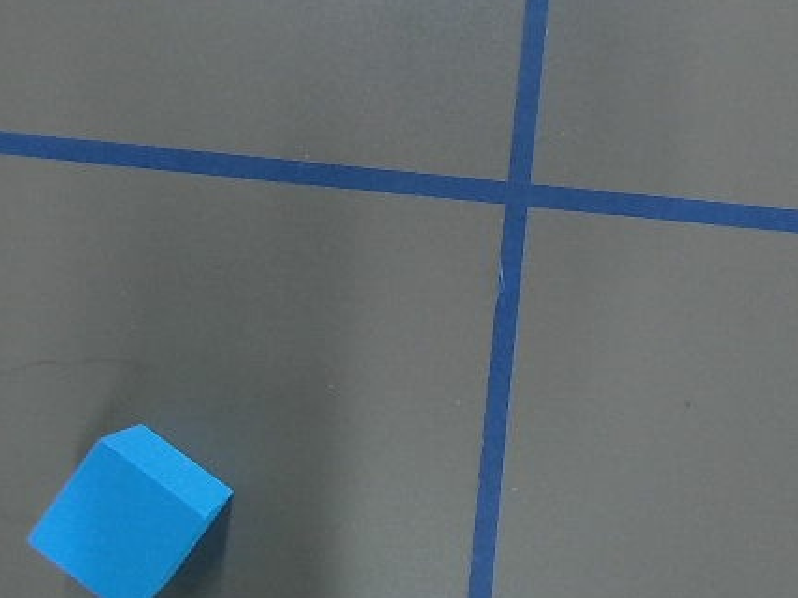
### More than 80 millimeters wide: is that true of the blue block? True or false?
false

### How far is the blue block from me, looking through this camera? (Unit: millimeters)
Approximately 322 millimeters.

